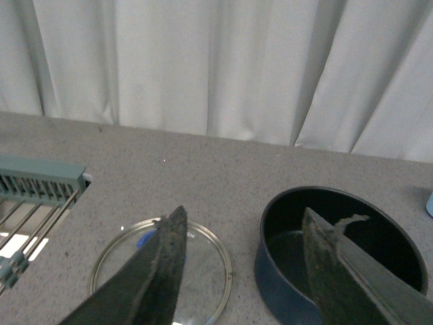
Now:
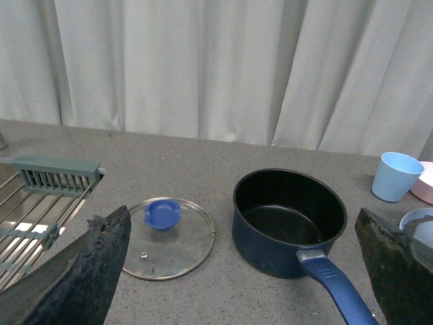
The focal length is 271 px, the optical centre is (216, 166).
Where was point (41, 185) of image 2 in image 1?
[15, 192]
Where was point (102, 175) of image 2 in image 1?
[88, 183]
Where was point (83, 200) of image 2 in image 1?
[66, 212]
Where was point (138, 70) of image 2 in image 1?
[134, 50]
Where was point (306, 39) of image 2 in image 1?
[354, 12]
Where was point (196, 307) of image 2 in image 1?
out of view
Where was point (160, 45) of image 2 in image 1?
[162, 17]
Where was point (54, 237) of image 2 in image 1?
[20, 270]
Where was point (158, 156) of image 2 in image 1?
[158, 158]
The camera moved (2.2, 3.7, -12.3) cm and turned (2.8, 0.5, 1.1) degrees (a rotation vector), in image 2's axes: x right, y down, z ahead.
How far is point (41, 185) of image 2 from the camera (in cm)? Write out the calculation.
Same point in image 1: (15, 192)
Lens distortion: small
Corrected for the turn = (15, 192) rotated by (-2.8, -0.5, -1.1) degrees = (11, 210)
Parallax in x = 11 - 41 = -30 px
Pixels from centre = 11 - 216 = -205 px
Depth = (focal length × move right - pixels from centre × move ahead) / parallax = (271 × 2.2 - (-205) × (-12.3)) / (-30) = (596.2 - 2521.5) / (-30) = -1925.3 / (-30) = 64.2 cm
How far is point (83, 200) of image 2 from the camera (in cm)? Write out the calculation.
Same point in image 1: (66, 212)
Lens distortion: small
Corrected for the turn = (66, 212) rotated by (-2.8, -0.5, -1.1) degrees = (62, 229)
Parallax in y = 229 - 200 = 29 px
Pixels from centre = 229 - 166 = 63 px
Depth = (focal length × move down - pixels from centre × move ahead) / parallax = (271 × 3.7 - 63 × (-12.3)) / 29 = (1002.7 - (-774.9)) / 29 = 1777.6 / 29 = 61.3 cm
